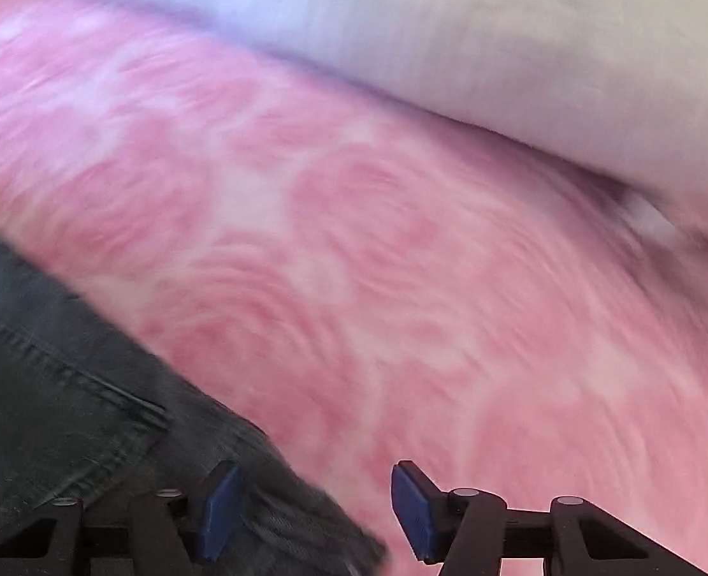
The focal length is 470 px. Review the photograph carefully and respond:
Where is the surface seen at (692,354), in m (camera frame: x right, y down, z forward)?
(0.307, 0.047, 0.353)

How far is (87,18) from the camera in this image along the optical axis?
0.397 meters

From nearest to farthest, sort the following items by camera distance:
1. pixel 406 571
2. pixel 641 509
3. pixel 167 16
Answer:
pixel 406 571
pixel 641 509
pixel 167 16

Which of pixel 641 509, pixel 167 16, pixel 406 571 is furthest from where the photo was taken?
pixel 167 16

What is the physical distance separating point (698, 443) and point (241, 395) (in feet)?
1.253

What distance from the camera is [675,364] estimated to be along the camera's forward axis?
1.155 ft

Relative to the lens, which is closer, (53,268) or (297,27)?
(53,268)

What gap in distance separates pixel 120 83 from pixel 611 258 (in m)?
0.451

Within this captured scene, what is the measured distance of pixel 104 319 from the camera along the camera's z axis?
9.09 inches

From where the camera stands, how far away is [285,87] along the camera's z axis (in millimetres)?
390

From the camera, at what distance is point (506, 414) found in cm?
28.6

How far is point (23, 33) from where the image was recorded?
371 mm

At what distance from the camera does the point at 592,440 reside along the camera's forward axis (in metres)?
0.296

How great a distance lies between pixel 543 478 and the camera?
269 mm

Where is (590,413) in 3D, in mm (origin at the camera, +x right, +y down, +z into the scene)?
(171, 84, 308)

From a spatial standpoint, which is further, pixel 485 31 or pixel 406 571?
pixel 485 31

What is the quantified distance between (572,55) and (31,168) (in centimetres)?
40.1

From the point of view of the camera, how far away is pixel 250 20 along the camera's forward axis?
352 mm

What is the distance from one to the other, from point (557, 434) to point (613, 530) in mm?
239

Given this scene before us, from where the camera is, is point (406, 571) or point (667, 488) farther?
point (667, 488)

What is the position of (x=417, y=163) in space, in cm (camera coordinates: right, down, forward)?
(5.3, -10.3, 38.7)

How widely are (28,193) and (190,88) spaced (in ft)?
0.538

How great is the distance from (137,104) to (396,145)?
21.5cm
